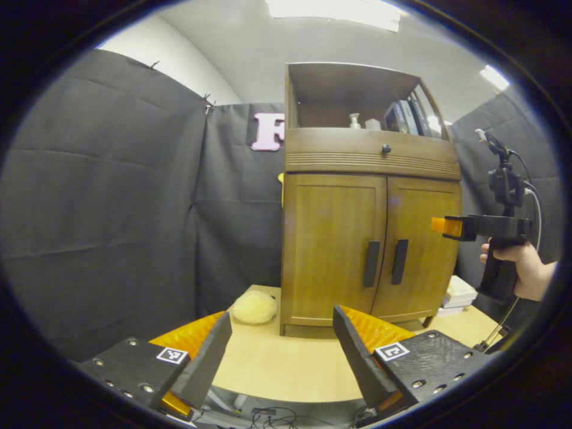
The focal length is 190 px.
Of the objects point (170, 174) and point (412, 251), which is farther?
point (170, 174)

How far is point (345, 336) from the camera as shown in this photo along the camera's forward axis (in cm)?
11.2

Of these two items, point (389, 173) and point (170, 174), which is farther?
point (170, 174)

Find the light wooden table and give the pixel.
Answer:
(279, 369)

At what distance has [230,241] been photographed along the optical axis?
1308 mm

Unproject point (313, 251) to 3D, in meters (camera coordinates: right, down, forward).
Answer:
(0.083, 0.123, 0.549)

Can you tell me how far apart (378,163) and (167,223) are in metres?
1.148

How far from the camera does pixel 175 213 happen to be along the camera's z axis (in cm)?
107.5

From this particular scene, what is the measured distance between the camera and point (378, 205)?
0.525 m

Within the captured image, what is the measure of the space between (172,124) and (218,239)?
1035 mm

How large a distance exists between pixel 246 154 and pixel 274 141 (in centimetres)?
24.5

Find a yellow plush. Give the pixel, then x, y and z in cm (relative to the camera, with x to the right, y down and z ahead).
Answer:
(254, 307), at (-12.7, 43.1, 68.6)

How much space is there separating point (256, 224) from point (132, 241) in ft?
2.733

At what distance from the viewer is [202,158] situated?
1352mm

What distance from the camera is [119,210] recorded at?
2.356 feet

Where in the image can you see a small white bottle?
(354,121)

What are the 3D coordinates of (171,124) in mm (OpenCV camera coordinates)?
(-811, -736, 1036)

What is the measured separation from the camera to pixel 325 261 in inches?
21.38

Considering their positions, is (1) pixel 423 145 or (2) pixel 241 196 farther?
(2) pixel 241 196

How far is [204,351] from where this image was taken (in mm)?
81
